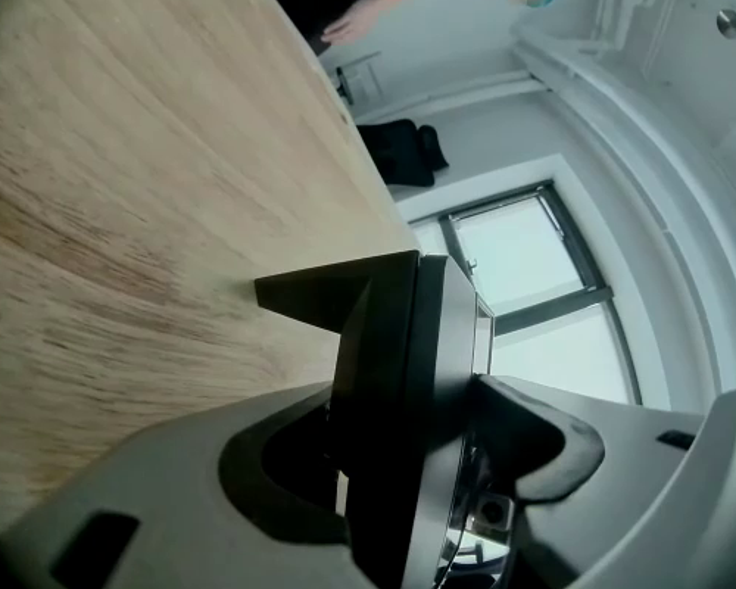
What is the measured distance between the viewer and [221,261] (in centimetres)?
10.2

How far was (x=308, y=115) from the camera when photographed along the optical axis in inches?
8.22

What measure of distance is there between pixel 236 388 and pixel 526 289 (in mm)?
1561

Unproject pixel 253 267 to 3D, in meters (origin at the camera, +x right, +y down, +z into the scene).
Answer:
(-0.064, -0.014, 0.121)

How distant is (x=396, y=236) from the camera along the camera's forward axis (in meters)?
0.48

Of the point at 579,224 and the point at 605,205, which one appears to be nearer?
the point at 605,205

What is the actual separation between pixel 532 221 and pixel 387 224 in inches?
57.29

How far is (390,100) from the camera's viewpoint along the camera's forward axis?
4.995ft

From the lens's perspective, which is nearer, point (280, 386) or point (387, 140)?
point (280, 386)

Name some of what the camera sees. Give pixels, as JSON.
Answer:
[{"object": "telephone", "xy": [399, 395]}]

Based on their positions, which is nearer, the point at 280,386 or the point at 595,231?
the point at 280,386

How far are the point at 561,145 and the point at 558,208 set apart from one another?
465mm

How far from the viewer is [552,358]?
107.9 cm

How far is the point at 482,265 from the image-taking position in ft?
4.55

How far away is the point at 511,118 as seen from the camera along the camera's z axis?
1.16 meters

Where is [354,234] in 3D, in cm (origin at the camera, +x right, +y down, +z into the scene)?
(-1.7, -6.9, 25.6)

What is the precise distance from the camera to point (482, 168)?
119.6 centimetres

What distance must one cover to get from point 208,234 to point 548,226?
1798 mm
